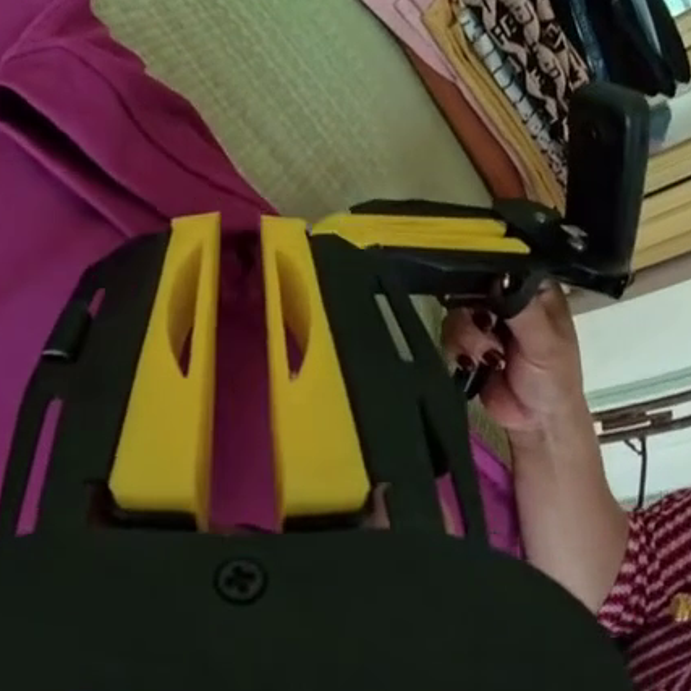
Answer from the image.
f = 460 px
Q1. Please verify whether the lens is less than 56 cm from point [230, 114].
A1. yes

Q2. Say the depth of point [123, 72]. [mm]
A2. 183 mm

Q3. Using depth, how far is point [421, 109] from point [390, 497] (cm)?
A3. 63.4 cm

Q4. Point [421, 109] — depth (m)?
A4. 0.591 m

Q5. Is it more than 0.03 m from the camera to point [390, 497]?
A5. yes

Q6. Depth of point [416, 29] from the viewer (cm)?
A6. 53.9 cm

